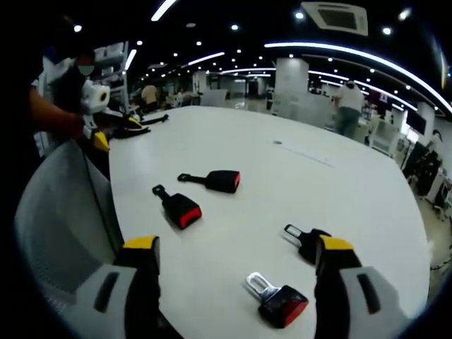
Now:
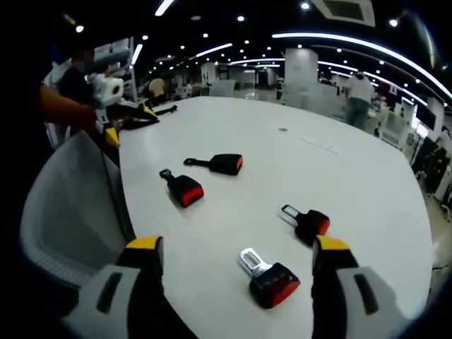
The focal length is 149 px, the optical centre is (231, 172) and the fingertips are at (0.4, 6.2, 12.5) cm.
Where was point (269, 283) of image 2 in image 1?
[279, 305]
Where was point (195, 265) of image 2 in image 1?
[200, 290]
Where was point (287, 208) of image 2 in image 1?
[289, 228]
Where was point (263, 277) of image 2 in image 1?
[273, 300]
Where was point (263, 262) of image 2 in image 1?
[270, 285]
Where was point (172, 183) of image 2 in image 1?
[168, 203]
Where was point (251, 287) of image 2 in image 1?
[260, 310]
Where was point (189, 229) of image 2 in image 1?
[189, 252]
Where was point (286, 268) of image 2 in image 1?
[295, 290]
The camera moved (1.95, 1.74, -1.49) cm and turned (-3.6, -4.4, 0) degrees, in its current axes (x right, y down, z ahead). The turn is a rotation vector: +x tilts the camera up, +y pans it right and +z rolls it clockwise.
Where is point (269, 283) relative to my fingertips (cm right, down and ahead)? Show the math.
Match in image 1: (279, 305)
Lens distortion: too large to triangulate
Depth by eye: about 12.6 cm
Right of the camera: about 4.1 cm
Down from the camera: about 12.1 cm
From the fingertips = (right, down, depth) - fingertips = (4.1, 12.1, 12.6) - (0.4, 6.2, 12.5) = (3.7, 5.9, 0.1) cm
Would closing now pinch that exact spot? no
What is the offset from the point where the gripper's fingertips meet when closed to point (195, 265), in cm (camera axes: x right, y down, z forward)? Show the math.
Match in image 1: (200, 290)
Lens distortion: too large to triangulate
Depth by eye: about 17.4 cm
Right of the camera: about -5.0 cm
Down from the camera: about 12.8 cm
From the fingertips = (right, down, depth) - fingertips = (-5.0, 12.8, 17.4) - (0.4, 6.2, 12.5) = (-5.4, 6.6, 4.9) cm
Would closing now pinch that exact spot? no
